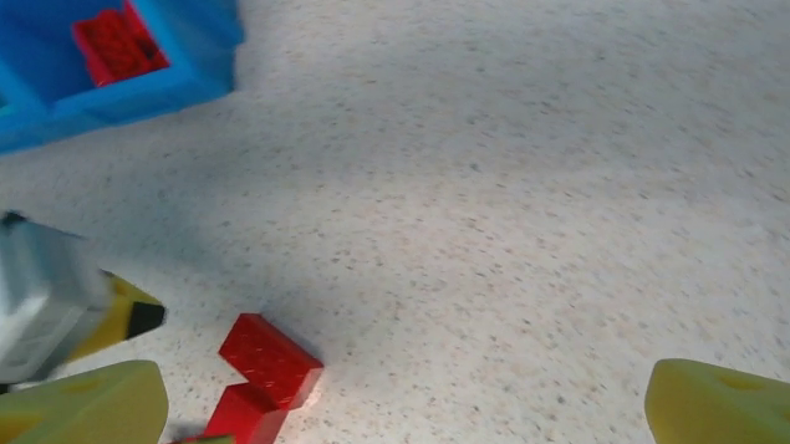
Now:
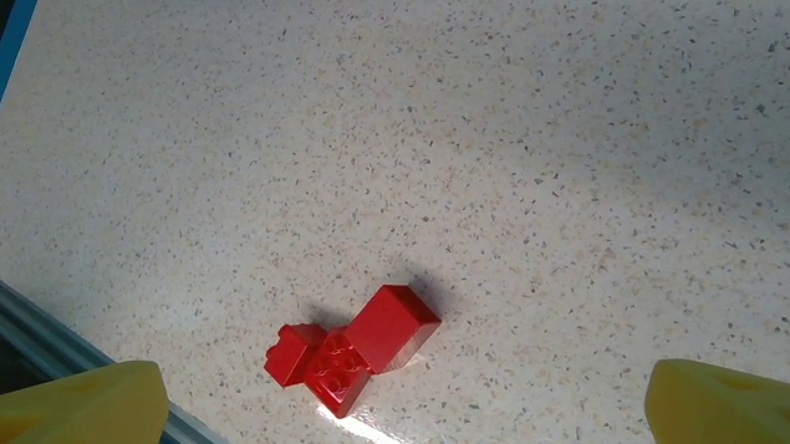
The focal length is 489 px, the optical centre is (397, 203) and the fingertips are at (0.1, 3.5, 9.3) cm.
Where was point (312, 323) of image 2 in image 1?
[172, 441]
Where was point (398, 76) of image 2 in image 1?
[211, 198]
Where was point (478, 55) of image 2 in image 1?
[271, 167]
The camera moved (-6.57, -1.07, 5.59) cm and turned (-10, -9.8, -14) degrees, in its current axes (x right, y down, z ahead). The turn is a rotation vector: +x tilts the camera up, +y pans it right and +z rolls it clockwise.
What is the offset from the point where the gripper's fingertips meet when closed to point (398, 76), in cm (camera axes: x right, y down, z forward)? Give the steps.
Same point in image 1: (211, 198)
Lens distortion: small
With the camera's turn undone = (211, 198) rotated by (10, 9.8, 14) degrees = (315, 80)
Parallax in x = 315 − 398 = -83 px
Pixels from centre = 315 − 397 = -82 px
Depth = (focal length × move right − pixels from centre × move ahead) ÷ parallax = (489 × (-6.57) − (-82) × 5.59) ÷ (-83) = (-3212.73 − (-458.38)) ÷ (-83) = -2754.35 ÷ (-83) = 33.2 cm
Right of the camera = (x − centre x) × depth ÷ focal length = (398 − 397) × 33.2 ÷ 489 = 0.1 cm
Down from the camera = (y − centre y) × depth ÷ focal length = (76 − 203) × 33.2 ÷ 489 = -8.6 cm
Offset = (right, down, depth) − fingertips = (0.1, -8.6, 33.2) − (0.1, 3.5, 9.3) = (0.0, -12.1, 23.9) cm
Is that point where the fingertips would close? no
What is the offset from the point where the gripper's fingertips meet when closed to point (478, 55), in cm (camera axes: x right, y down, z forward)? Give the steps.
Same point in image 1: (271, 167)
Lens distortion: small
With the camera's turn undone = (271, 167) rotated by (10, 9.8, 14) degrees = (377, 62)
Parallax in x = 377 − 478 = -101 px
Pixels from centre = 377 − 397 = -20 px
Depth = (focal length × move right − pixels from centre × move ahead) ÷ parallax = (489 × (-6.57) − (-20) × 5.59) ÷ (-101) = (-3212.73 − (-111.8)) ÷ (-101) = -3100.93 ÷ (-101) = 30.7 cm
Right of the camera = (x − centre x) × depth ÷ focal length = (478 − 397) × 30.7 ÷ 489 = 5.1 cm
Down from the camera = (y − centre y) × depth ÷ focal length = (55 − 203) × 30.7 ÷ 489 = -9.3 cm
Offset = (right, down, depth) − fingertips = (5.1, -9.3, 30.7) − (0.1, 3.5, 9.3) = (5.0, -12.8, 21.4) cm
Is that point where the fingertips would close? no
